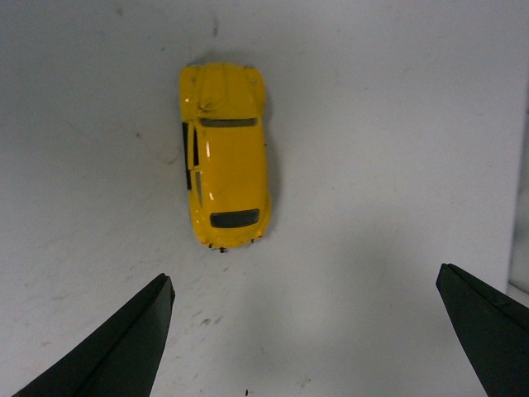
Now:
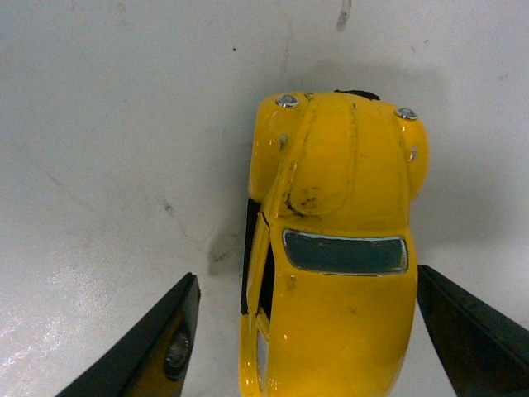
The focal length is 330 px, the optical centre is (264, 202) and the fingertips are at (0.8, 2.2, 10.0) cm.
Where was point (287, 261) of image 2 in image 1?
[201, 126]
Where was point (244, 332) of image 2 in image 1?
[190, 189]
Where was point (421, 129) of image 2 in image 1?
[257, 72]
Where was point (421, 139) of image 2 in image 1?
[257, 76]
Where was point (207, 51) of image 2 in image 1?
[148, 51]
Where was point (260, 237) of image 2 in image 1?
[190, 133]
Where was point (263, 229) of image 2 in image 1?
[190, 127]
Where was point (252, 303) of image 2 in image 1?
[191, 165]
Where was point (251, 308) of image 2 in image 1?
[191, 168]
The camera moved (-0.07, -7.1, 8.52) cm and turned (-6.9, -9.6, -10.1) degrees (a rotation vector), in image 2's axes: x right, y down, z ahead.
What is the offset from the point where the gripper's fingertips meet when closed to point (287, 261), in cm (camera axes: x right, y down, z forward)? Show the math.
Same point in image 1: (201, 126)
Lens distortion: small
Corrected for the turn = (201, 126) rotated by (6.9, 9.6, 10.1) degrees = (274, 79)
Disparity in y = 79 - 261 = -182 px
Pixels from centre = 79 - 202 = -123 px
Depth = (focal length * move down - pixels from centre * move ahead) / disparity = (330 * (-7.1) - (-123) * 8.52) / (-182) = (-2343 - (-1047.96)) / (-182) = -1295.04 / (-182) = 7.1 cm
Right of the camera = (x - centre x) * depth / focal length = (287 - 264) * 7.1 / 330 = 0.5 cm
Down from the camera = (y - centre y) * depth / focal length = (261 - 202) * 7.1 / 330 = 1.3 cm
From the fingertips = (right, down, depth) - fingertips = (0.5, 1.3, 7.1) - (0.8, 2.2, 10.0) = (-0.3, -0.9, -2.9) cm
Between the fingers? no
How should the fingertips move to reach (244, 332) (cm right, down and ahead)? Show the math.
Same point in image 1: (190, 189)
Lens distortion: small
Corrected for the turn = (190, 189) rotated by (6.9, 9.6, 10.1) degrees = (253, 142)
Disparity in y = 142 - 332 = -190 px
Pixels from centre = 142 - 202 = -60 px
Depth = (focal length * move down - pixels from centre * move ahead) / disparity = (330 * (-7.1) - (-60) * 8.52) / (-190) = (-2343 - (-511.2)) / (-190) = -1831.8 / (-190) = 9.6 cm
Right of the camera = (x - centre x) * depth / focal length = (244 - 264) * 9.6 / 330 = -0.6 cm
Down from the camera = (y - centre y) * depth / focal length = (332 - 202) * 9.6 / 330 = 3.8 cm
From the fingertips = (right, down, depth) - fingertips = (-0.6, 3.8, 9.6) - (0.8, 2.2, 10.0) = (-1.4, 1.6, -0.4) cm
Between the fingers? maybe
